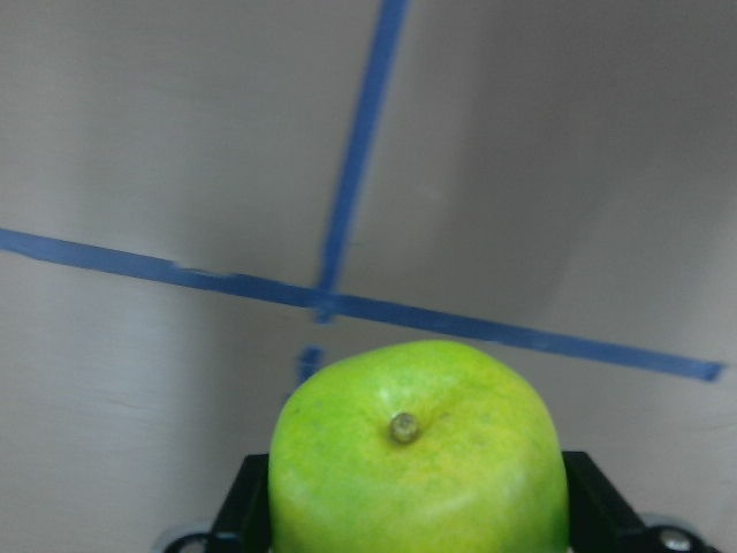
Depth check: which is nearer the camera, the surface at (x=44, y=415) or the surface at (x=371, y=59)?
surface at (x=371, y=59)
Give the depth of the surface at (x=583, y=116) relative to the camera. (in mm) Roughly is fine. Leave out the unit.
219
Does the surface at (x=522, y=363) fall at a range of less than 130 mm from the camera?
no
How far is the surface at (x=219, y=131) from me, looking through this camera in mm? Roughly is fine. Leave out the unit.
209
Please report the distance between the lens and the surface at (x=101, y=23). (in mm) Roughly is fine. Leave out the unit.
194
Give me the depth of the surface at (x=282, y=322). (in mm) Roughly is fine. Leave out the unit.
234
